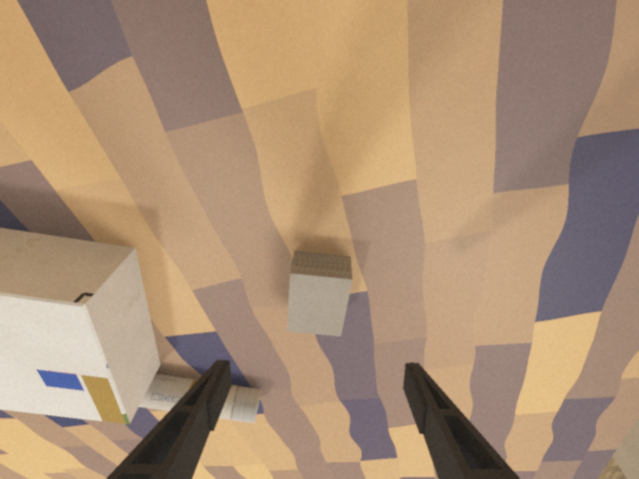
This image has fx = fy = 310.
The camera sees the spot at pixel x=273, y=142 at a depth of 111 mm.
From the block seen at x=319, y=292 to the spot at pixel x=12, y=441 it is 323 mm.
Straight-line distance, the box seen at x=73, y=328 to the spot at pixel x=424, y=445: 242 mm.
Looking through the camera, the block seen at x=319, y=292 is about 130 mm away.
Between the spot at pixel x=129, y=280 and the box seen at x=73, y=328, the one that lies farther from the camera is the spot at pixel x=129, y=280.
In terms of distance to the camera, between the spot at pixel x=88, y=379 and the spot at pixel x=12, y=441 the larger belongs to the spot at pixel x=12, y=441.
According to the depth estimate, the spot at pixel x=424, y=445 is 236 mm from the camera.
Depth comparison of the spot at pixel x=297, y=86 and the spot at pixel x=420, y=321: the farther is the spot at pixel x=420, y=321.
